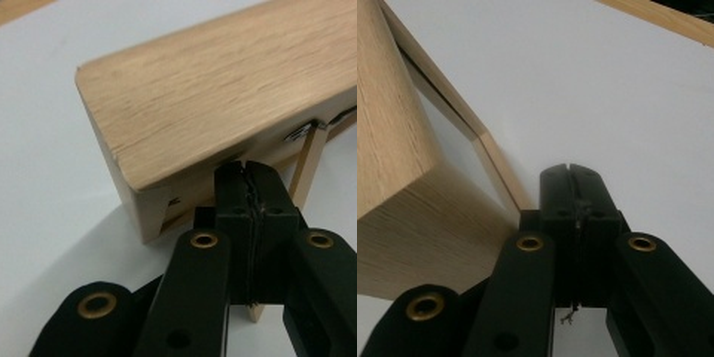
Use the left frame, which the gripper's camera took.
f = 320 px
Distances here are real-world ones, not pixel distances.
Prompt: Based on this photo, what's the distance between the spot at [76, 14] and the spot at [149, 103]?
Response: Around 29.2 cm

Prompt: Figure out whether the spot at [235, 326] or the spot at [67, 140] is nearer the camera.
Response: The spot at [235, 326]

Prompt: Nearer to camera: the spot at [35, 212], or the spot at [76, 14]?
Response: The spot at [35, 212]

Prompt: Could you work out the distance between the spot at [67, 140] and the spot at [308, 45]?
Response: Around 17.5 cm

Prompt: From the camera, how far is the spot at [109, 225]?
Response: Around 18.0 cm

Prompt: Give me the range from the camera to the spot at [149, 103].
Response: Around 7.8 cm

